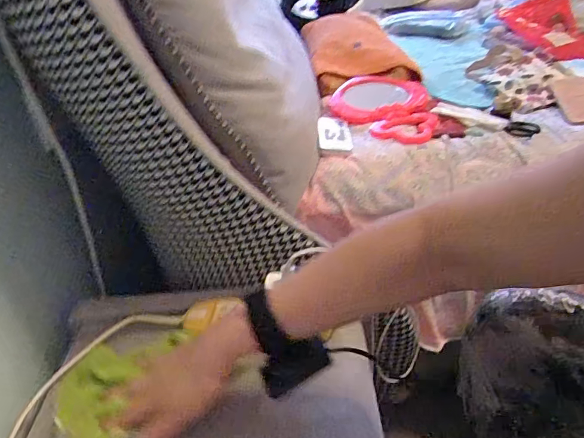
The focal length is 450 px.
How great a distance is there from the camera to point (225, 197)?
1.674 ft

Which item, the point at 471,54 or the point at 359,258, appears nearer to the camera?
the point at 359,258

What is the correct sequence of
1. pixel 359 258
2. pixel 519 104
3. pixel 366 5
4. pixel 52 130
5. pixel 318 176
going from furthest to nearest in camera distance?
1. pixel 366 5
2. pixel 519 104
3. pixel 318 176
4. pixel 52 130
5. pixel 359 258

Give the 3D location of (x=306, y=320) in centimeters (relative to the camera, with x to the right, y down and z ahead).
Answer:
(1.3, 9.1, 40.7)

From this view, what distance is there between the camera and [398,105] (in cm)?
85.0

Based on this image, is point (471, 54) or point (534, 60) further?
point (471, 54)

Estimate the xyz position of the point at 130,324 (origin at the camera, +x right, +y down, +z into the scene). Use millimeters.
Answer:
(-202, 132, 565)

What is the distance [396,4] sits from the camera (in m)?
1.768

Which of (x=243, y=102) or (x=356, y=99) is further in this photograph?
(x=356, y=99)

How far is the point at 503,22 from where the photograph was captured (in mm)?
1268

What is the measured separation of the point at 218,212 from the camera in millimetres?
523

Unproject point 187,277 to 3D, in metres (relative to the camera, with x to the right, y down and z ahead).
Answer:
(-0.143, 0.079, 0.614)

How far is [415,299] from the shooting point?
39.5 centimetres

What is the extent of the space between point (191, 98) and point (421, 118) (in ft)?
1.473

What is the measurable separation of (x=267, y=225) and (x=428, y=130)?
15.72 inches

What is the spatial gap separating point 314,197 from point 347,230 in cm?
7.3

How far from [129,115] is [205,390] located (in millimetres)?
272

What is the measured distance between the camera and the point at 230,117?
0.577m

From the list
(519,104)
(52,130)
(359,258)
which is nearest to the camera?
(359,258)

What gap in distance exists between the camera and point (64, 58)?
1.358ft

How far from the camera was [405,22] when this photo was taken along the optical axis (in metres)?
1.498

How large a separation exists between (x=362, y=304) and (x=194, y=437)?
0.212 metres

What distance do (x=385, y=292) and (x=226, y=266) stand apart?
25.8 centimetres
